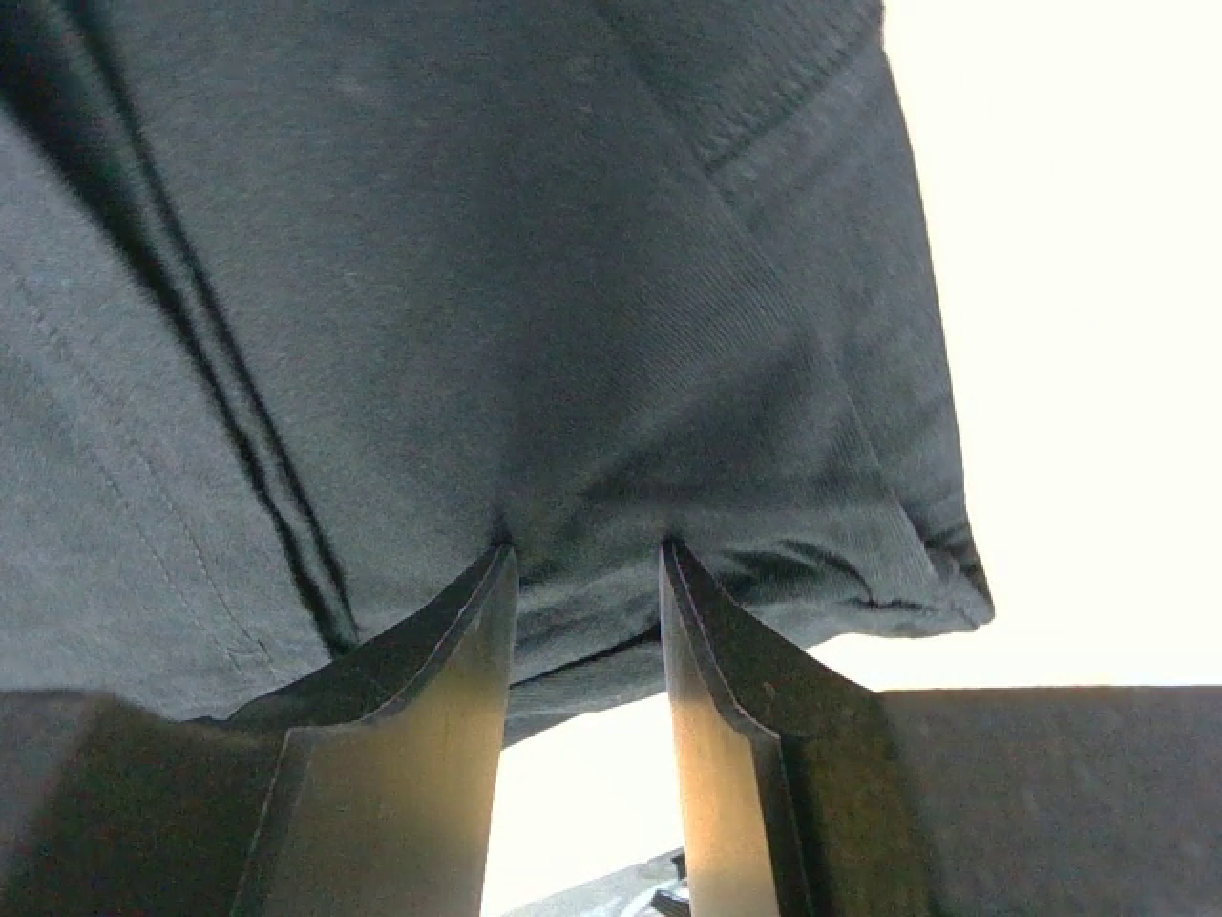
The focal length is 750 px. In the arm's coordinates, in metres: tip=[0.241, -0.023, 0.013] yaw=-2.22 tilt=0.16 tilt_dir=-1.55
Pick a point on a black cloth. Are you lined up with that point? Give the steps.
Black cloth: at (388, 287)
Going straight down, the gripper lands at: (584, 551)
Offset right in the image ≈ -0.028 m
Offset up in the image ≈ 0.057 m
Image right, in the arm's axes = (cos(yaw), sin(yaw)) = (cos(-2.22), sin(-2.22)) = (-0.605, -0.797)
Image up, in the arm's axes = (-sin(yaw), cos(yaw)) = (0.797, -0.605)
Move = offset right * image right + offset up * image up = -0.028 * (-0.605, -0.797) + 0.057 * (0.797, -0.605) = (0.062, -0.012) m
New position = tip + move = (0.241, -0.023) + (0.062, -0.012) = (0.303, -0.035) m
Distance to move = sqrt(0.062^2 + (-0.012)^2) = 0.063 m
Lined up (within 0.02 m)? 0.063 >= 0.02, so no
